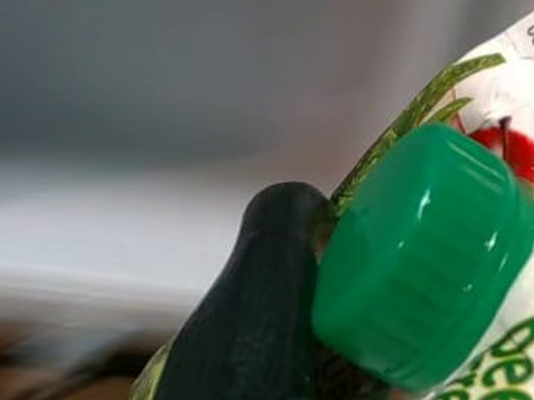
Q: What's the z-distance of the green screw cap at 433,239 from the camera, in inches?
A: Around 2.4 in.
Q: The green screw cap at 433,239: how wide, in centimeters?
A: Looks like 2.1 cm.
